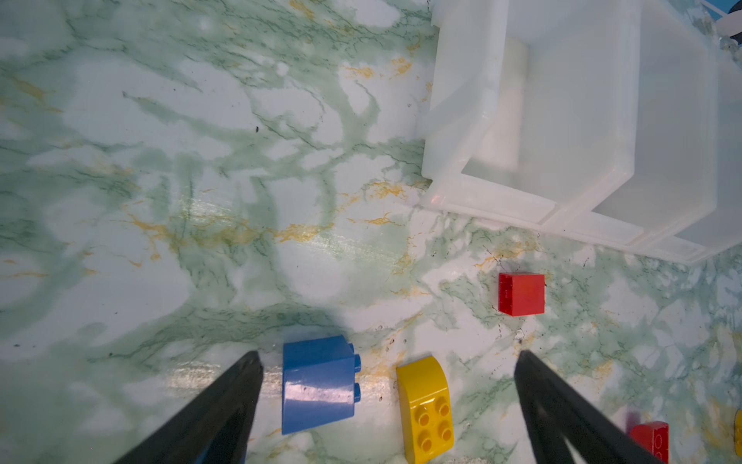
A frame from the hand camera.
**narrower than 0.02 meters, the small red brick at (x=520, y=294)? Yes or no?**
no

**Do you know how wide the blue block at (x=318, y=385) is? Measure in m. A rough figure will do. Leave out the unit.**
0.04

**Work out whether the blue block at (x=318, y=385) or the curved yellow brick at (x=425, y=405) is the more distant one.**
curved yellow brick

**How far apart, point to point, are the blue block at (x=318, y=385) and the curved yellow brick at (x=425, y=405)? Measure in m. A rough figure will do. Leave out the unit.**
0.08

